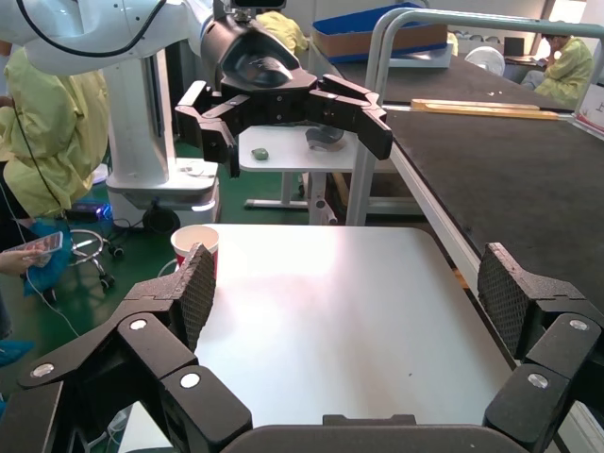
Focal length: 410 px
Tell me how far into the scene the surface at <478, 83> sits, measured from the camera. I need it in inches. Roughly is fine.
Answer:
About 63 inches.
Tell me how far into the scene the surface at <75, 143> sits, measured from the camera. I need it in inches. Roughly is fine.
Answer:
About 67 inches.
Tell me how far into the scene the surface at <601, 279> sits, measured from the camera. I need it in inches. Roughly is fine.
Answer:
About 21 inches.
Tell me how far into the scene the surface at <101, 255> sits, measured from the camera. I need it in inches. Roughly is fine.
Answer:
About 86 inches.
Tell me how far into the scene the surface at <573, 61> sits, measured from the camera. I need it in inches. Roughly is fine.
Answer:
About 140 inches.
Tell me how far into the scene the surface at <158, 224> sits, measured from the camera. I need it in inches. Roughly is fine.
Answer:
About 94 inches.
